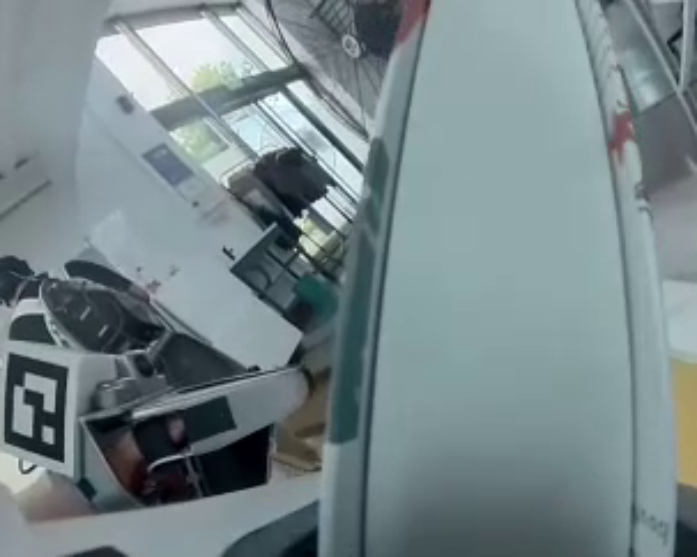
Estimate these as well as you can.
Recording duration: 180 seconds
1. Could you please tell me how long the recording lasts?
The recording lasts 180 seconds.
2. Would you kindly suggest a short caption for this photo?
Tilted view of a bright workspace
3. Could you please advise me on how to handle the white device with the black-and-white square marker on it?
Gently, keeping the marker uncovered.
4. I'm trying to figure out if the point seen at <488, 279> or the point at <355, 157> is closer to the camera. Which?
point seen at <488, 279>
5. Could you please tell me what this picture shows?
It shows a tilted view of a bright indoor room with large windows, a big pale panel close to the camera, and a white device bearing a black-and-white square marker on the left.
